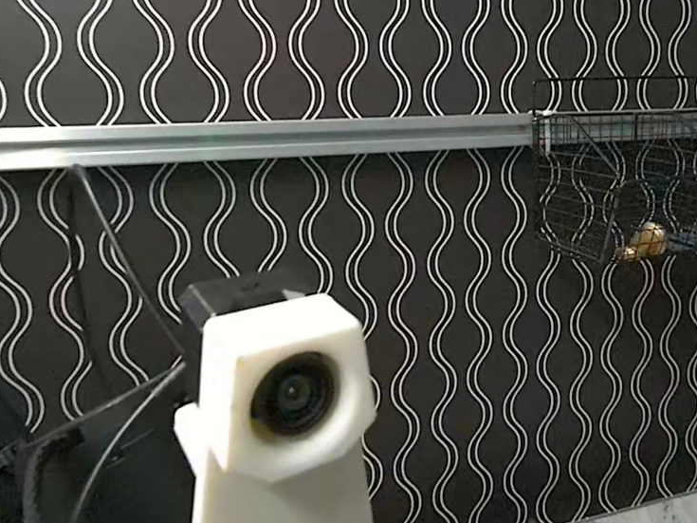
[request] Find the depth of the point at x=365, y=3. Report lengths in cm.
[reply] 58.1 cm
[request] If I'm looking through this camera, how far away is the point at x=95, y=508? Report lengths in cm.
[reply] 21.9 cm
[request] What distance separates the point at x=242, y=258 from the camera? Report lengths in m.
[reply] 0.611 m
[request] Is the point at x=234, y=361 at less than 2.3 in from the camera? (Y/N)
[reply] N
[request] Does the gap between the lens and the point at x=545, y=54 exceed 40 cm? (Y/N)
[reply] Y
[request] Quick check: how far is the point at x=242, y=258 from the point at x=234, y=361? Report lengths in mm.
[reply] 478 mm
